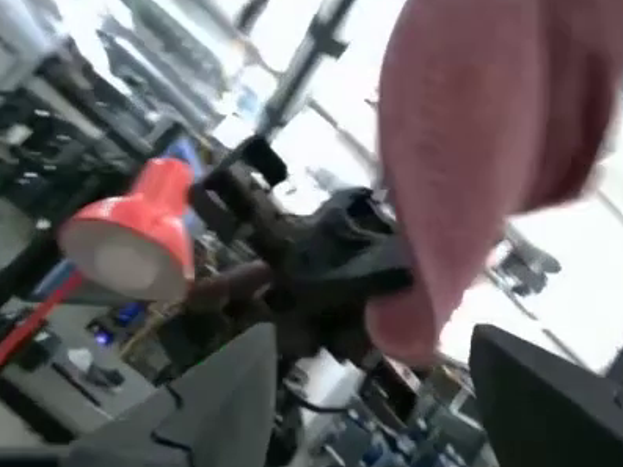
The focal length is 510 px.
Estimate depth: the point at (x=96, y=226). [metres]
That's 0.448m.
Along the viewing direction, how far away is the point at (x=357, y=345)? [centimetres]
The camera is 26.1cm from the point at (x=357, y=345).
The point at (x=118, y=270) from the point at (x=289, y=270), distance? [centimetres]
My estimate is 27.6cm.
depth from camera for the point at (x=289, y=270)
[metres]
0.259m.
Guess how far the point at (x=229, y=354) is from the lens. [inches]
Roughly 3.4in from the viewpoint.
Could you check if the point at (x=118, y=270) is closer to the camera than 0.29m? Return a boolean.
false
